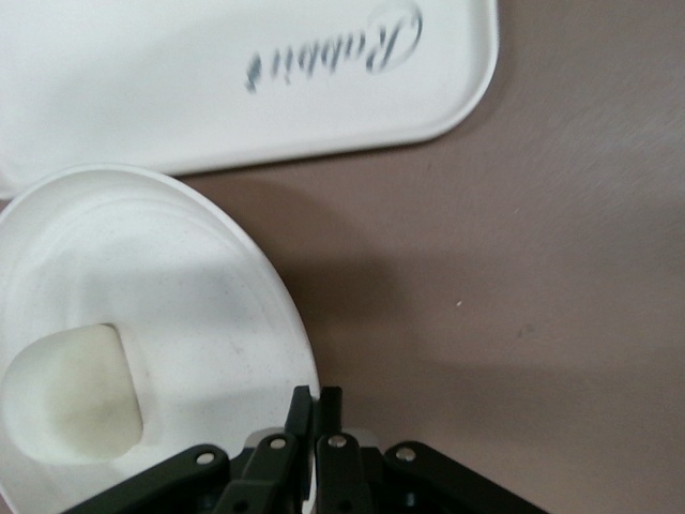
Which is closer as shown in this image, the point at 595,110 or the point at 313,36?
the point at 595,110

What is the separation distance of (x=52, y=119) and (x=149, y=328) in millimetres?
133

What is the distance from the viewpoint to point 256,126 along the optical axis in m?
0.20

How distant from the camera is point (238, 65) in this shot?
197mm

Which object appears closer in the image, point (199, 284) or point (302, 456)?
point (302, 456)

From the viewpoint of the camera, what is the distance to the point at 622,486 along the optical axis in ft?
0.57

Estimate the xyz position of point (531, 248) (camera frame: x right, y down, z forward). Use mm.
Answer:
(78, -4, 173)

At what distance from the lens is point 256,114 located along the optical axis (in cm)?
19.7

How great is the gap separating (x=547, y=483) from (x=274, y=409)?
0.13 meters

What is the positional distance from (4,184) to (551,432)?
32.4cm

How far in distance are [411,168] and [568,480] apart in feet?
0.50

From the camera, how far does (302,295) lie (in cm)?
20.4

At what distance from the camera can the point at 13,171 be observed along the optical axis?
243mm

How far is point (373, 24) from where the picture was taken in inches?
7.04

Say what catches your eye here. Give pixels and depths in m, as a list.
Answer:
- bun [75,397]: 0.176 m
- plate [161,257]: 0.196 m
- tray [214,75]: 0.201 m

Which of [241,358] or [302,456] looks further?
[241,358]

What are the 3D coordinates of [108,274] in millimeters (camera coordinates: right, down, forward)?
(-117, 8, 203)

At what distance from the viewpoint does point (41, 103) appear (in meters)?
0.23
